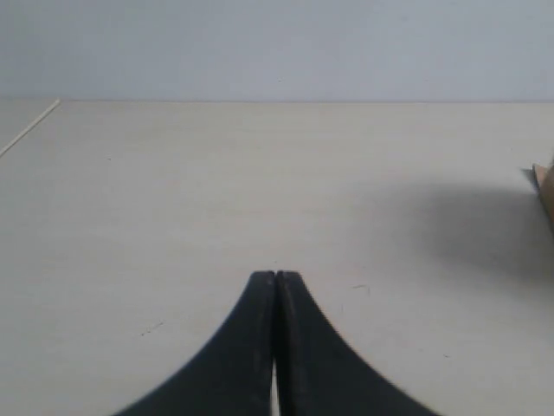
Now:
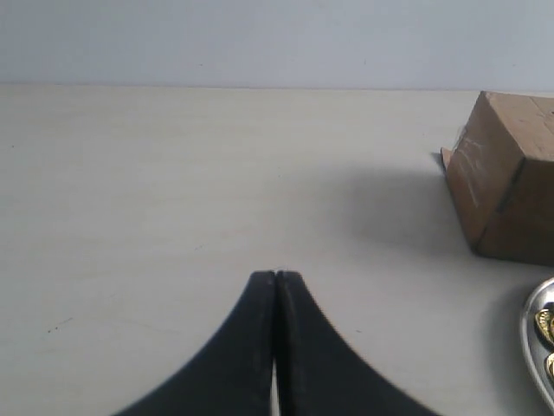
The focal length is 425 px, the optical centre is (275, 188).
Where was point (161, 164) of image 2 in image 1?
[241, 175]
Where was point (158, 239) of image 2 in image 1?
[240, 248]
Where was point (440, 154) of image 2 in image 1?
[532, 171]
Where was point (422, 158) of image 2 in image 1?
[512, 175]
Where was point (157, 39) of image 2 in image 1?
[239, 55]
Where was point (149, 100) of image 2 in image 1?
[229, 114]
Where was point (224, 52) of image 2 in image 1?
[302, 66]
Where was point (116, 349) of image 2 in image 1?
hidden
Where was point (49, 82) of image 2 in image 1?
[140, 97]
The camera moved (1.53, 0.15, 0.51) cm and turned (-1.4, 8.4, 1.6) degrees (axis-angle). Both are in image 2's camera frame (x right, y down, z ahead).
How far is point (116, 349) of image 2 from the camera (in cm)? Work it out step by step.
In image 1: hidden, so can't triangulate
Depth by eye ≈ 28.6 cm
